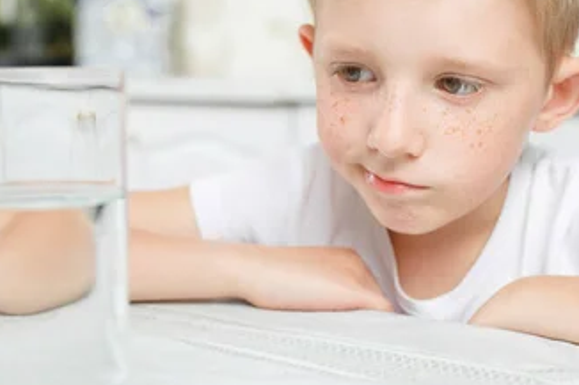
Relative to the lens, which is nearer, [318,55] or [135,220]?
[318,55]

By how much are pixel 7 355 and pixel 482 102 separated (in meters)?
0.47

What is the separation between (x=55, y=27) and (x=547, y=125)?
216 centimetres

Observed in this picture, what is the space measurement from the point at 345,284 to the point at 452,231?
0.30 meters

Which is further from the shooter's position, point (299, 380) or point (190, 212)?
point (190, 212)

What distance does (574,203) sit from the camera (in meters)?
0.96

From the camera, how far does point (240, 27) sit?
283cm

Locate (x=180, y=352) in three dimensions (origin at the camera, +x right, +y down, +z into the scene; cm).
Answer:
(-6, 8, 57)

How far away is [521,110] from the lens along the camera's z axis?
826 millimetres

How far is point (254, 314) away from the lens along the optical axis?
2.27 ft

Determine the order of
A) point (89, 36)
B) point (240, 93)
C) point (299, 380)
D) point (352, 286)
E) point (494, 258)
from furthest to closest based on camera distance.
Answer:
point (89, 36)
point (240, 93)
point (494, 258)
point (352, 286)
point (299, 380)

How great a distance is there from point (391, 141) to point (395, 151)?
0.01 m

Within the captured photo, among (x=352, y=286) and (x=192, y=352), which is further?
(x=352, y=286)

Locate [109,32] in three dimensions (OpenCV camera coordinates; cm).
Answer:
(-45, -40, 271)

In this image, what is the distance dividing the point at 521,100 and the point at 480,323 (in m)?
0.22

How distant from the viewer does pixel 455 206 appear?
83 centimetres

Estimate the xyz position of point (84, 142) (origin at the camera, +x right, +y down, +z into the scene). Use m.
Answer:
(-0.08, -0.02, 0.41)

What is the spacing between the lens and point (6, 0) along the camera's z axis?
2.79 m

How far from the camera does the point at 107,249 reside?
412 millimetres

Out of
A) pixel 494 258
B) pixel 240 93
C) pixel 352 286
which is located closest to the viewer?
pixel 352 286

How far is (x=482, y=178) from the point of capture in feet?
2.70

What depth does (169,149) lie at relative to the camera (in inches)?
92.6

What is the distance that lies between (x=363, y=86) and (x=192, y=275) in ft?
0.61
